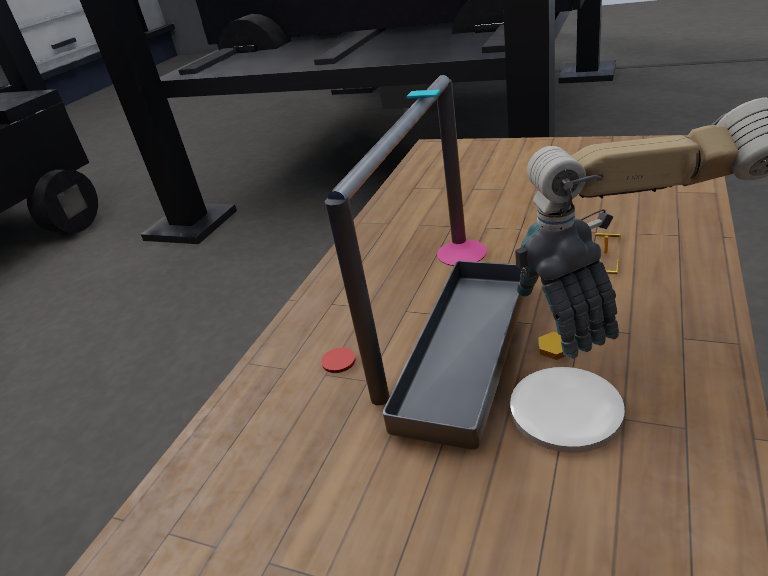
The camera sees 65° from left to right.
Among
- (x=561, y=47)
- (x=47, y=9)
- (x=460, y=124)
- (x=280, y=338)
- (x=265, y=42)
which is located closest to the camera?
(x=280, y=338)

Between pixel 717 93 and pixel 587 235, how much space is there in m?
4.222

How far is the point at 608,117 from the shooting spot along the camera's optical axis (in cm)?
433.4

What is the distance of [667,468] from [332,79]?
265.7cm

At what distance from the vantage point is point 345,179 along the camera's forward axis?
0.886m

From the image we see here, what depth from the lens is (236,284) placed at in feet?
10.446

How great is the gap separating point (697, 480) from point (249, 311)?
93.69 inches

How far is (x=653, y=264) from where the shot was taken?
51.01 inches

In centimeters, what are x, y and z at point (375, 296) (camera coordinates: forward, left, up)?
(136.0, 1.9, -1.9)

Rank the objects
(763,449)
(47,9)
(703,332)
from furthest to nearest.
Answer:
(47,9) → (703,332) → (763,449)

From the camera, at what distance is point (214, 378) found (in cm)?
255.7

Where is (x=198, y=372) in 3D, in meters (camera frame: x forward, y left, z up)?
(2.609, 0.811, -0.369)

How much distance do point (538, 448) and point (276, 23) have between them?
355.9 cm

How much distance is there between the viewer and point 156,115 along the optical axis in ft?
11.242

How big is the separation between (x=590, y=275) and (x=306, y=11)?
3.265m

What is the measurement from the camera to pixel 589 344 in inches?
39.54

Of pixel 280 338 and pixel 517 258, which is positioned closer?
pixel 517 258

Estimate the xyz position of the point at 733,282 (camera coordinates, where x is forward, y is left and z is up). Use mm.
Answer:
(1202, -704, 11)

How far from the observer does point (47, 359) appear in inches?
113.13

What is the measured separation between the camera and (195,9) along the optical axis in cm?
866.9

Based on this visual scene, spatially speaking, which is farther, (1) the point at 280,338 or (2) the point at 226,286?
(2) the point at 226,286

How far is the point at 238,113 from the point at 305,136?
1.293m

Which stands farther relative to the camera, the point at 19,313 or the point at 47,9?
the point at 47,9
